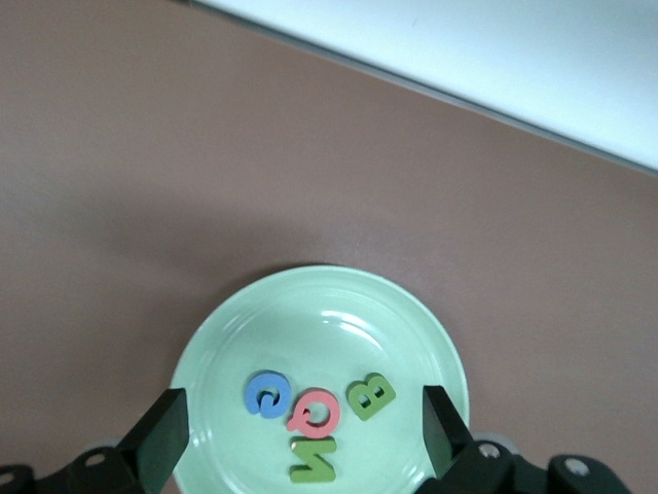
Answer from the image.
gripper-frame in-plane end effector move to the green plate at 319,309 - right: 0.003 metres; up: 0.006 metres
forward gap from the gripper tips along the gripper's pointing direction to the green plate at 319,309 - 0.109 metres
